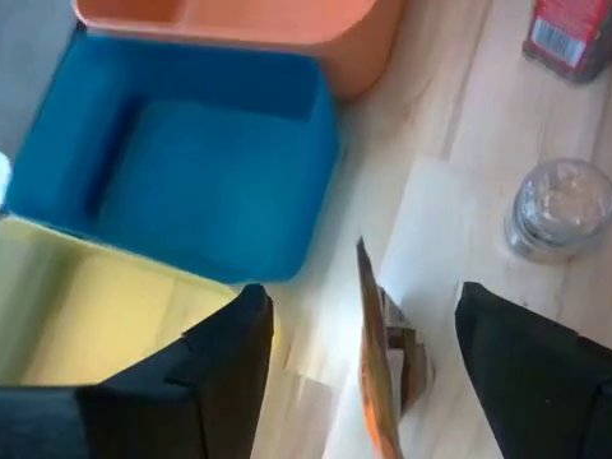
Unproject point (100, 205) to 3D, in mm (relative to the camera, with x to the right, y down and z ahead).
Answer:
(-162, -19, 333)

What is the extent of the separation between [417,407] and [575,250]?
116mm

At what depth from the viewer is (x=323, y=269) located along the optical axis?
26.3 centimetres

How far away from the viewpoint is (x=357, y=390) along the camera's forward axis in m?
0.238

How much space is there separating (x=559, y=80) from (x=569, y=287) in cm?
12.6

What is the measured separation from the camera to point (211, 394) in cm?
6.3

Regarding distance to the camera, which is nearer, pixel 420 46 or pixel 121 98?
pixel 420 46

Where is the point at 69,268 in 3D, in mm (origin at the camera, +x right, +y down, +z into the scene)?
(-179, 30, 319)

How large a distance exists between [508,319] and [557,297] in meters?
0.167

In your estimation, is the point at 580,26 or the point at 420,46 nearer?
the point at 580,26

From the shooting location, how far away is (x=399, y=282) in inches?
9.65

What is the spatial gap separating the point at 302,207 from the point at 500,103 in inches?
5.50

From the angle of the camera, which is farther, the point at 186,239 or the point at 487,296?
the point at 186,239

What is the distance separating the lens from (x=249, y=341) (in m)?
0.081

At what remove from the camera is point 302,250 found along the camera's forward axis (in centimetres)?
26.2

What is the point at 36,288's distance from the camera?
0.303m

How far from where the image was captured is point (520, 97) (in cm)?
24.9
